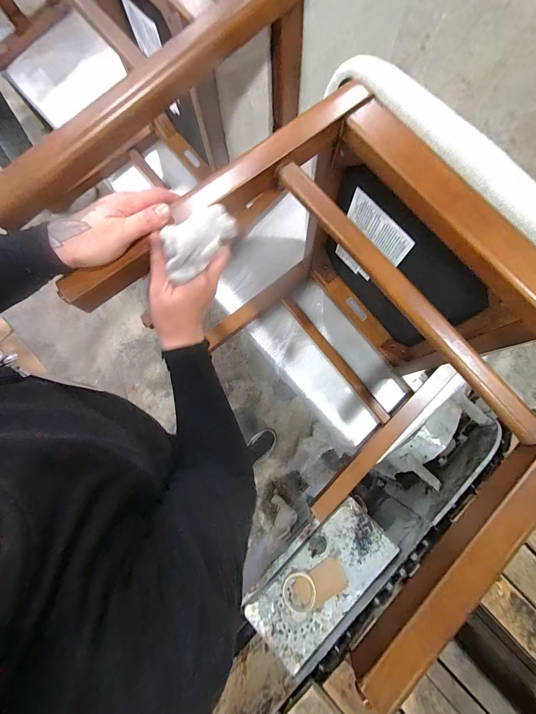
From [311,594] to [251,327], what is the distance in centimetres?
70.9

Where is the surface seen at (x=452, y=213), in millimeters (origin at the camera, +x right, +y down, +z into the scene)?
(206, -160, 326)

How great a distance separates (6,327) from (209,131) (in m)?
1.522

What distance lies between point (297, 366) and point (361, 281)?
0.844ft

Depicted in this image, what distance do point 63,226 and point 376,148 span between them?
347 mm

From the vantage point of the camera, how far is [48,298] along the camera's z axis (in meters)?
1.535

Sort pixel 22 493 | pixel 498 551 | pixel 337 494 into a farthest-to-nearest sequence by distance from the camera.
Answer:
pixel 337 494 > pixel 498 551 > pixel 22 493

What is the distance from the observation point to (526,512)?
26.3cm

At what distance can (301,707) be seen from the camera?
0.678m

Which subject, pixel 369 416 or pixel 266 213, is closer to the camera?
pixel 369 416

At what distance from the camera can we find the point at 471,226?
32.3 cm

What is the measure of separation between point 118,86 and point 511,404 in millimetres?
572

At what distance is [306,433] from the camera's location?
1.356m

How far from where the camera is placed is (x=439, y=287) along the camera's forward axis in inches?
17.87

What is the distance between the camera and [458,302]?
0.440 meters

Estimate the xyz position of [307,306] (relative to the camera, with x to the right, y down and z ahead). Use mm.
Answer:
(101, -128, 743)

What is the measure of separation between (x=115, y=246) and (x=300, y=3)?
49.8 centimetres

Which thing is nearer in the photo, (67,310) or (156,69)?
(156,69)

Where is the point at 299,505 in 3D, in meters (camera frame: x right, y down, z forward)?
(0.108, 0.514, 1.011)

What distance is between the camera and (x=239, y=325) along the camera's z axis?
742mm

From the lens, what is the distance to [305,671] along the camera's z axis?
2.325 feet

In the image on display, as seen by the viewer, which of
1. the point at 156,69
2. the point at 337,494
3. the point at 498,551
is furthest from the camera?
the point at 337,494

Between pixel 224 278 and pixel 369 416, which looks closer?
pixel 369 416
